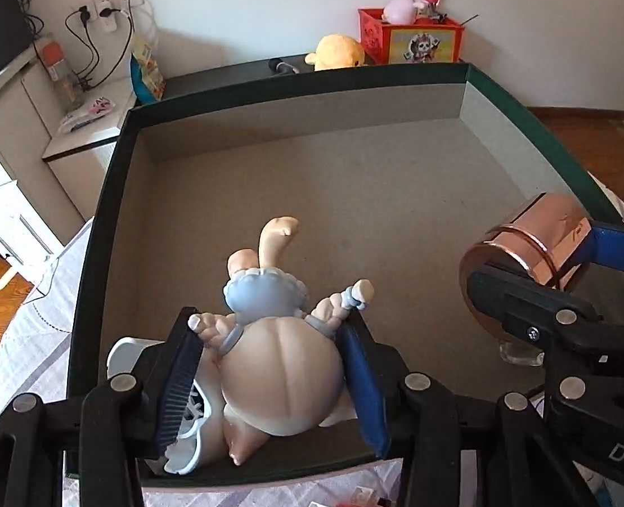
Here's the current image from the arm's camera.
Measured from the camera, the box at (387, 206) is 9 in away.
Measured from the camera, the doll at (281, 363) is 3 in away.
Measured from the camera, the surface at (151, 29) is 35 in away.
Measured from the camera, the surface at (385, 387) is 3 in away.
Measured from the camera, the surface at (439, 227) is 8 in away.
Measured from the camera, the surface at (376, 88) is 10 in away.
